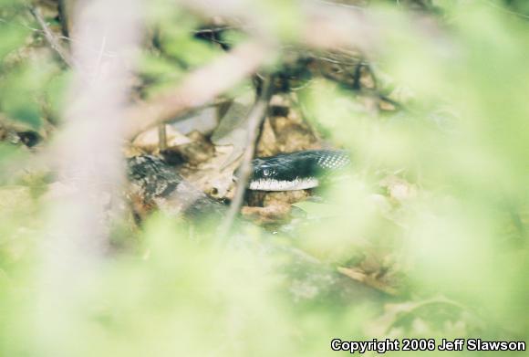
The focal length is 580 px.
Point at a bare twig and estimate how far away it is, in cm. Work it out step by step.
Pixel: (247, 155)
Edge pixels: (223, 241), (269, 77)
Size in the image = √((269 - 223)² + (241 - 77)²) = 170 px
True size ≈ 8.0 cm
Distance from the camera = focal length × true size / size in the image = 580 × 8.0 / 170 = 27.3 cm
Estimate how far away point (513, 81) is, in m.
0.181
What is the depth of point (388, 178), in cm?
38.8
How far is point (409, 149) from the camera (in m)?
0.190
